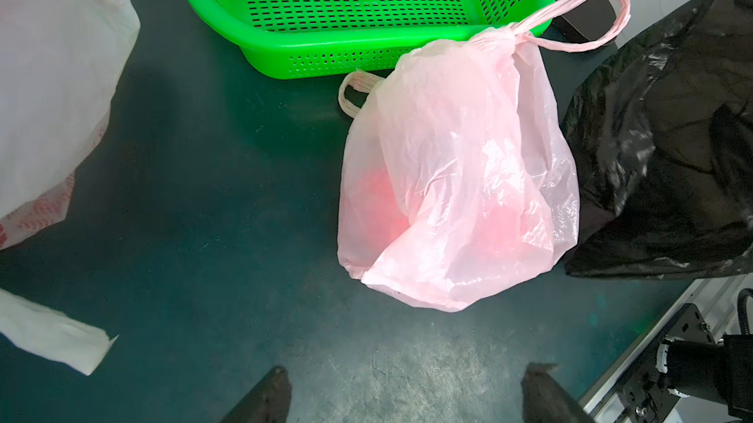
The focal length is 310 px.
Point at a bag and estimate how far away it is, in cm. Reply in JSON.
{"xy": [459, 197], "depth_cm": 21.5}
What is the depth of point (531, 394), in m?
0.09
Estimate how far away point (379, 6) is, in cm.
37.6
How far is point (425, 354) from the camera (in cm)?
31.3
